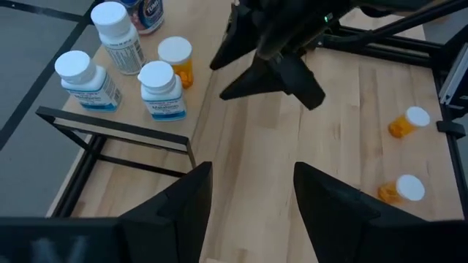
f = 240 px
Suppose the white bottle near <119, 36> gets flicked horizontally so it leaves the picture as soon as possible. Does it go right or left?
left

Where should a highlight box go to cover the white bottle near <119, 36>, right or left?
left

